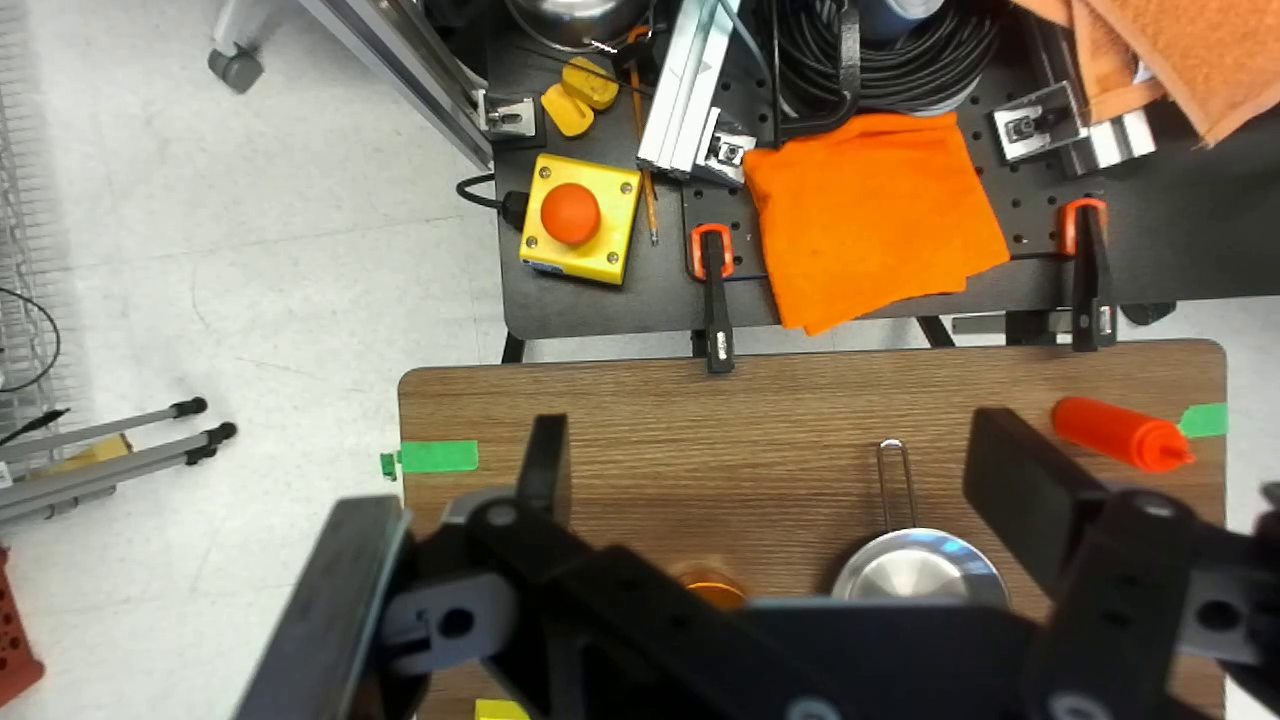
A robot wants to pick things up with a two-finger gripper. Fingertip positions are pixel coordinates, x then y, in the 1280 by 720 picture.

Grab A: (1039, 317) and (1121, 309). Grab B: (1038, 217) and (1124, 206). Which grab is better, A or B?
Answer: A

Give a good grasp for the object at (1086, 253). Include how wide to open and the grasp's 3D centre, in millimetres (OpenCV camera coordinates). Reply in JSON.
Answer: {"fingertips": [[1040, 298], [1116, 279]], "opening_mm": 57, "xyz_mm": [316, -50, 526]}

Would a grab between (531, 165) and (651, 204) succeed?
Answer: Yes

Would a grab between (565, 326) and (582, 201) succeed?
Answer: No

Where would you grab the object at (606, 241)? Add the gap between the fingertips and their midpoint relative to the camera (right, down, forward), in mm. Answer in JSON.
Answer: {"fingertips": [[521, 208], [645, 235]], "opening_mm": 90, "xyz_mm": [-38, -98, 519]}

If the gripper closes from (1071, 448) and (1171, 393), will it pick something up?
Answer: Yes

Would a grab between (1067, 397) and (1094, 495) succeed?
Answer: No

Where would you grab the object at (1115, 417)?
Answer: [[1111, 475], [1142, 398]]

